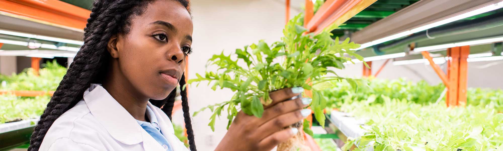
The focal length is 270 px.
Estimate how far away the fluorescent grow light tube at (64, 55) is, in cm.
334.4
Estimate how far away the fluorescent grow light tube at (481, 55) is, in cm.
300.7
